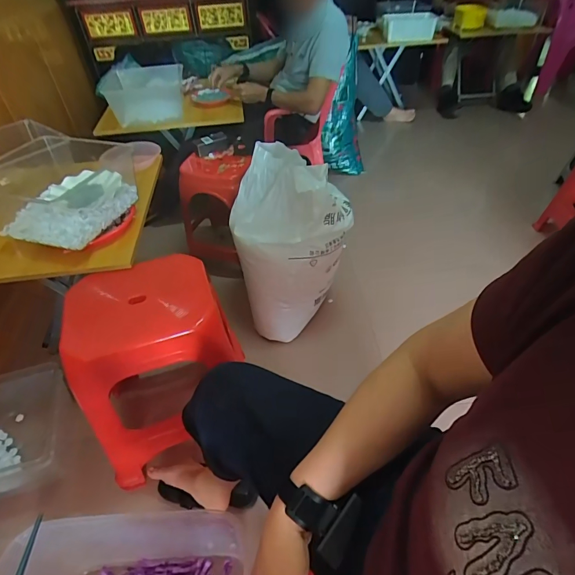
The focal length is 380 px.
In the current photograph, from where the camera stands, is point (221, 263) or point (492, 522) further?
point (221, 263)

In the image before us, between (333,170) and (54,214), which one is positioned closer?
(54,214)

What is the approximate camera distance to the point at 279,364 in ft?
4.429

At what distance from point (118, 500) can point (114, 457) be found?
34.9 cm

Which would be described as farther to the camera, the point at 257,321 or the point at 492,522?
the point at 257,321

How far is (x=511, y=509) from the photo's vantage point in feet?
0.669

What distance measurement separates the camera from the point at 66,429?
107.6cm

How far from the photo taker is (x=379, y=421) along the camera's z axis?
16.21 inches

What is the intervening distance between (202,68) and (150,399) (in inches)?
88.02

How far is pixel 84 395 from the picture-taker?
77.4 cm

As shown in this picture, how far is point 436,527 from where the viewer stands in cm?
24.7

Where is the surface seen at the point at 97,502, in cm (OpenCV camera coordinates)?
(-56.8, 64.2, 113.2)

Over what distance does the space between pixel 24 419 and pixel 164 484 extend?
491mm

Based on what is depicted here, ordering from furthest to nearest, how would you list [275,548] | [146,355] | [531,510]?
[146,355] > [275,548] > [531,510]

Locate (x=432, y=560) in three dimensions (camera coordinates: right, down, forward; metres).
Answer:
(0.095, 0.178, 0.247)

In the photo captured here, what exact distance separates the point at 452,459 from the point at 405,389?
15.4 centimetres

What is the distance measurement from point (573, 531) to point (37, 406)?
4.252ft

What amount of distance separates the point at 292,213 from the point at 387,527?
79.7 cm

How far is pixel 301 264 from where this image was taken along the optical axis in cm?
115.9

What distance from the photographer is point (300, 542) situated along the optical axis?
1.276ft

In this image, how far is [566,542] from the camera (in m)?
0.179

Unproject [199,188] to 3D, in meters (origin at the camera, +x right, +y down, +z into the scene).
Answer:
(-0.326, -0.369, 1.410)

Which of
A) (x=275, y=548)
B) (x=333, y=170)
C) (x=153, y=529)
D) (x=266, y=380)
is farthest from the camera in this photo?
(x=333, y=170)
